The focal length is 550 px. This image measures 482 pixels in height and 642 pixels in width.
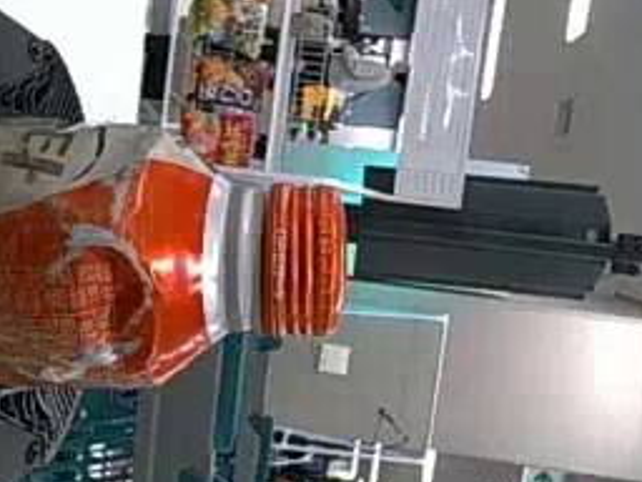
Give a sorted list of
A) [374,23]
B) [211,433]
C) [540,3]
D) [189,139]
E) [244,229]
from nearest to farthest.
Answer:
[244,229]
[211,433]
[189,139]
[540,3]
[374,23]

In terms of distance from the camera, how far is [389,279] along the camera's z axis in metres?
1.692

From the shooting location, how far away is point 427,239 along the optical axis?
1.564 metres

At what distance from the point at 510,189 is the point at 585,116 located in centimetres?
264.2

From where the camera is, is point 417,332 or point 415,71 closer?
point 415,71

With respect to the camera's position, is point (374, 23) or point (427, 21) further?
point (374, 23)

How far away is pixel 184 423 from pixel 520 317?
2.228 metres

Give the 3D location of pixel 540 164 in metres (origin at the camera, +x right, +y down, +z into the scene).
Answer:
(1.744, -0.609, 4.473)

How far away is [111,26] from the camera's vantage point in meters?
0.645

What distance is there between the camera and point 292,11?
56.65 inches

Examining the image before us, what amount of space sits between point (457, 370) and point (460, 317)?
0.229 metres

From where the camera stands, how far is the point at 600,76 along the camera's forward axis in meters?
3.756

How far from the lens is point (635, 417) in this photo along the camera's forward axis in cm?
233.1

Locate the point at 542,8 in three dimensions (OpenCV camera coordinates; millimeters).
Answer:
(1990, -2091, 5057)

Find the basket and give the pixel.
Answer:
(91, 480)

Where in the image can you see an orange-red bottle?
(41, 267)

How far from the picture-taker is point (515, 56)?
5.593 meters

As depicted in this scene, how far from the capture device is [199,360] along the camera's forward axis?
0.305 metres

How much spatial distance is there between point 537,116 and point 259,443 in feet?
15.363
